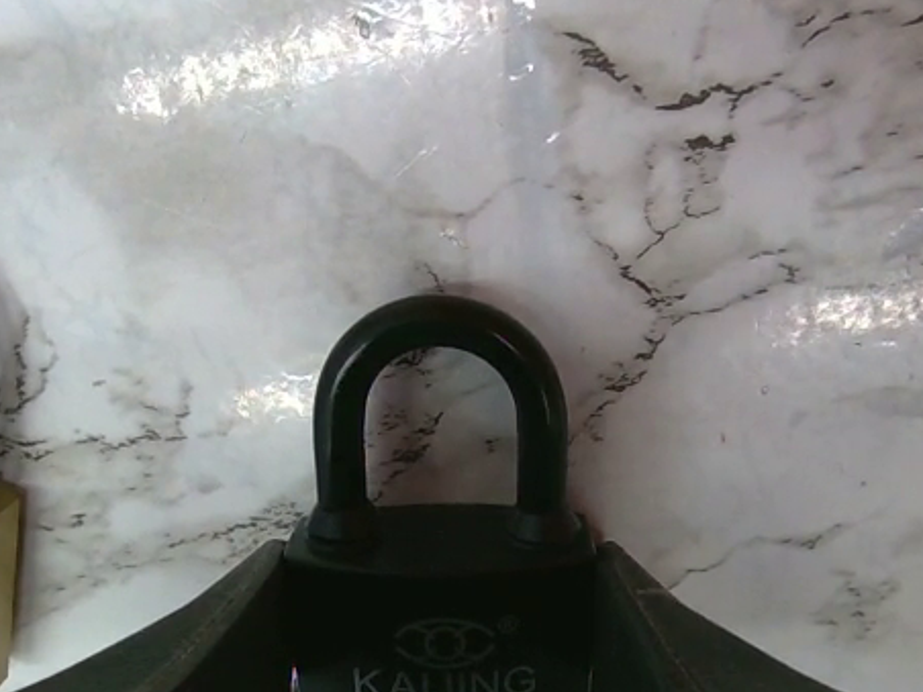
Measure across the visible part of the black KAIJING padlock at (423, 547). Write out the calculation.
True size ≈ 5.1 cm
Opposite edges: (286, 549), (592, 546)
Size in pixels = sqrt((592 - 286)^2 + (549 - 546)^2) = 306 px
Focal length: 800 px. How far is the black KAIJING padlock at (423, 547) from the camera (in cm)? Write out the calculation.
Distance = focal length * true size / size in pixels = 800 * 5.1 / 306 = 13.3 cm
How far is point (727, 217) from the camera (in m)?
0.123
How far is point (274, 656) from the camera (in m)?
0.121
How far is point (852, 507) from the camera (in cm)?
14.1
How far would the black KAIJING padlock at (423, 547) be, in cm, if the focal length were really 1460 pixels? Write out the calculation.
Distance = focal length * true size / size in pixels = 1460 * 5.1 / 306 = 24.3 cm
